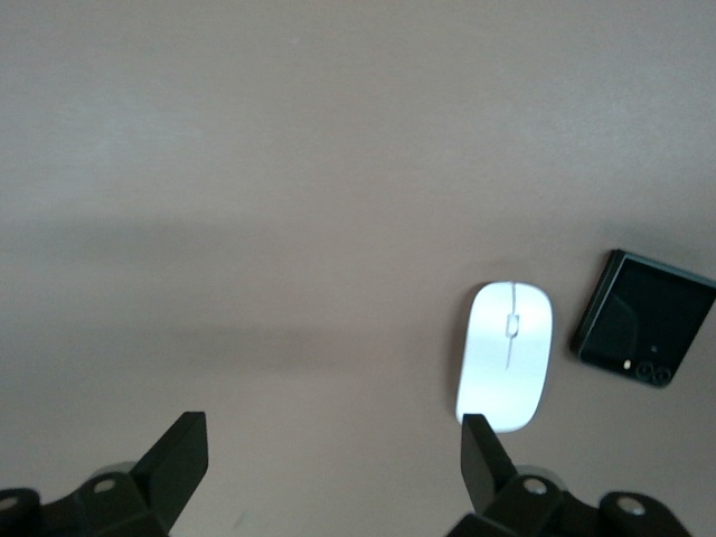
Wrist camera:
In the photo, do the fingertips sit to the right or to the left of the mouse?
Left
From the camera's view, does the mouse sit to the right or to the left of the phone?
Left
